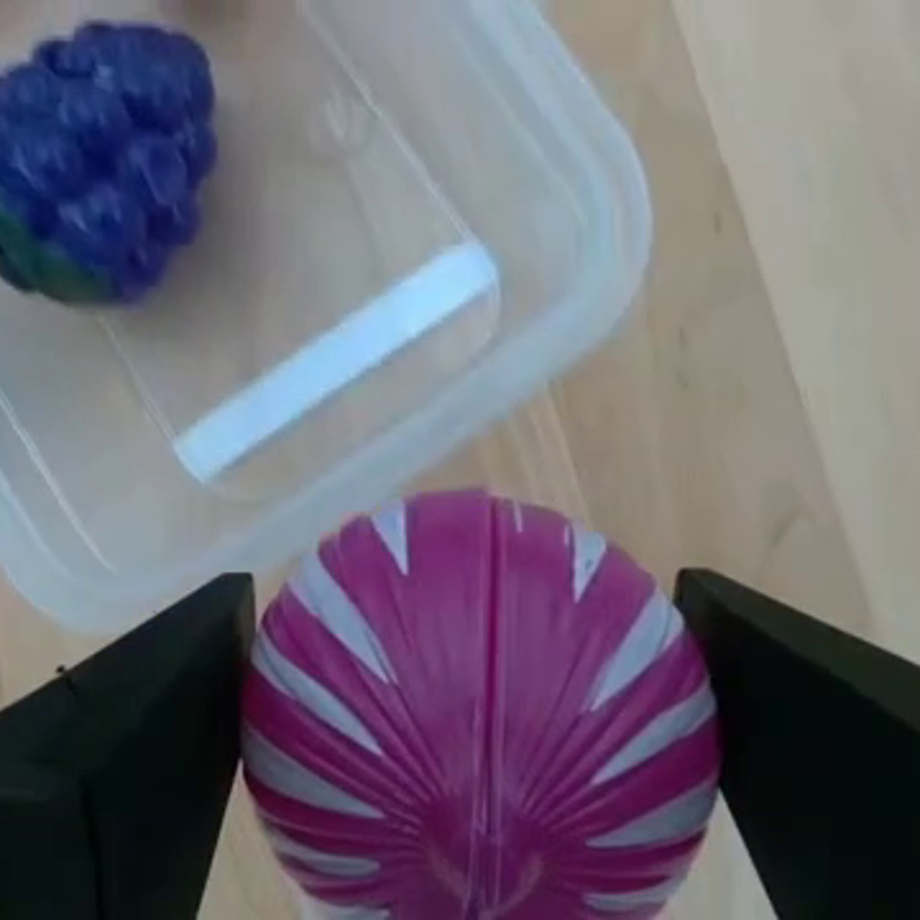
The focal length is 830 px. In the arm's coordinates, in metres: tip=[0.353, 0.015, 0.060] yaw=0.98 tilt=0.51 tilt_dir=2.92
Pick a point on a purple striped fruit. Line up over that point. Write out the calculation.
Purple striped fruit: pixel (484, 668)
Where the gripper would land: (464, 604)
Error right in the picture ≈ 0.006 m
Error up in the picture ≈ -0.005 m
Picture right, in the arm's axes = (cos(yaw), sin(yaw)) = (cos(0.98), sin(0.98)) = (0.557, 0.830)
Picture up, in the arm's axes = (-sin(yaw), cos(yaw)) = (-0.830, 0.557)
Move = error right × picture right + error up × picture up = 0.006 × (0.557, 0.830) + (-0.005) × (-0.830, 0.557) = (0.007, 0.002) m
Goal = tip + move = (0.353, 0.015) + (0.007, 0.002) = (0.360, 0.017) m
Distance to move = √(0.007² + 0.002²) = 0.007 m
Lined up before moving (within 0.02 m)? 0.007 < 0.02, so yes
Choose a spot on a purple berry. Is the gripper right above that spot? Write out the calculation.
Purple berry: pixel (88, 159)
Where the gripper would land: (464, 604)
Error right in the picture ≈ -0.070 m
Error up in the picture ≈ 0.079 m
Picture right, in the arm's axes = (cos(yaw), sin(yaw)) = (cos(0.98), sin(0.98)) = (0.557, 0.830)
Picture up, in the arm's axes = (-sin(yaw), cos(yaw)) = (-0.830, 0.557)
Move = error right × picture right + error up × picture up = -0.070 × (0.557, 0.830) + 0.079 × (-0.830, 0.557) = (-0.105, -0.014) m
Goal = tip + move = (0.353, 0.015) + (-0.105, -0.014) = (0.248, 0.001) m
Distance to move = √((-0.105)² + (-0.014)²) = 0.106 m
Lined up (within 0.02 m)? 0.106 ≥ 0.02, so no
